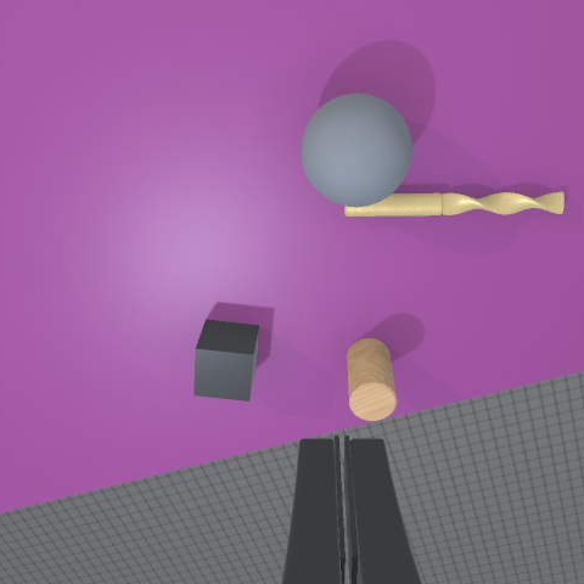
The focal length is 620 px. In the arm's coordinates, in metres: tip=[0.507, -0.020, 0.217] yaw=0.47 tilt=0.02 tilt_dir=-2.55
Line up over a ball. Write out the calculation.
Ball: at (357, 150)
Where the gripper would land: (333, 171)
Offset right in the picture ≈ 0.011 m
Offset up in the picture ≈ 0.011 m
Picture right, in the arm's axes = (cos(yaw), sin(yaw)) = (cos(0.47), sin(0.47)) = (0.892, 0.453)
Picture up, in the arm's axes = (-sin(yaw), cos(yaw)) = (-0.453, 0.892)
Move = offset right × picture right + offset up × picture up = 0.011 × (0.892, 0.453) + 0.011 × (-0.453, 0.892) = (0.005, 0.015) m
Goal = tip + move = (0.507, -0.020) + (0.005, 0.015) = (0.512, -0.005) m
Length of the move = √(0.005² + 0.015²) = 0.016 m
Lined up to begin with (within 0.02 m)? 0.016 < 0.02, so yes
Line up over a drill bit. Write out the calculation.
Drill bit: at (456, 205)
Where the gripper would land: (333, 171)
Offset right in the picture ≈ 0.071 m
Offset up in the picture ≈ -0.032 m
Picture right, in the arm's axes = (cos(yaw), sin(yaw)) = (cos(0.47), sin(0.47)) = (0.892, 0.453)
Picture up, in the arm's axes = (-sin(yaw), cos(yaw)) = (-0.453, 0.892)
Move = offset right × picture right + offset up × picture up = 0.071 × (0.892, 0.453) + (-0.032) × (-0.453, 0.892) = (0.078, 0.004) m
Goal = tip + move = (0.507, -0.020) + (0.078, 0.004) = (0.585, -0.016) m
Length of the move = √(0.078² + 0.004²) = 0.078 m
Lined up to begin with (within 0.02 m)? 0.078 ≥ 0.02, so no
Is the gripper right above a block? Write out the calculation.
Block: at (225, 360)
Where the gripper would land: (333, 171)
Offset right in the picture ≈ -0.062 m
Offset up in the picture ≈ -0.122 m
Picture right, in the arm's axes = (cos(yaw), sin(yaw)) = (cos(0.47), sin(0.47)) = (0.892, 0.453)
Picture up, in the arm's axes = (-sin(yaw), cos(yaw)) = (-0.453, 0.892)
Move = offset right × picture right + offset up × picture up = -0.062 × (0.892, 0.453) + (-0.122) × (-0.453, 0.892) = (0.000, -0.137) m
Goal = tip + move = (0.507, -0.020) + (0.000, -0.137) = (0.507, -0.157) m
Length of the move = √(0.000² + (-0.137)²) = 0.137 m
Lined up (within 0.02 m)? 0.137 ≥ 0.02, so no
